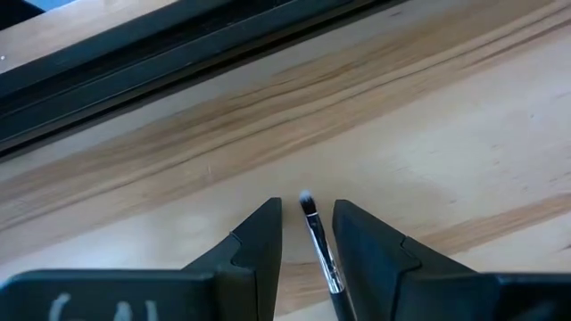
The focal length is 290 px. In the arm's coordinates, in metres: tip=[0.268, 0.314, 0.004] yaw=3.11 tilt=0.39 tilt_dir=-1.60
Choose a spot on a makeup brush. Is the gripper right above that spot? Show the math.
Makeup brush: pixel (318, 242)
Where the gripper would land: (314, 213)
Error right in the image ≈ 0.001 m
Error up in the image ≈ -0.010 m
Image right, in the arm's axes = (cos(yaw), sin(yaw)) = (cos(3.11), sin(3.11)) = (-1.000, 0.032)
Image up, in the arm's axes = (-sin(yaw), cos(yaw)) = (-0.032, -1.000)
Move = error right × image right + error up × image up = 0.001 × (-1.000, 0.032) + (-0.010) × (-0.032, -1.000) = (-0.001, 0.010) m
Goal = tip + move = (0.268, 0.314) + (-0.001, 0.010) = (0.267, 0.324) m
Length of the move = √((-0.001)² + 0.010²) = 0.010 m
Lined up (within 0.02 m)? 0.010 < 0.02, so yes
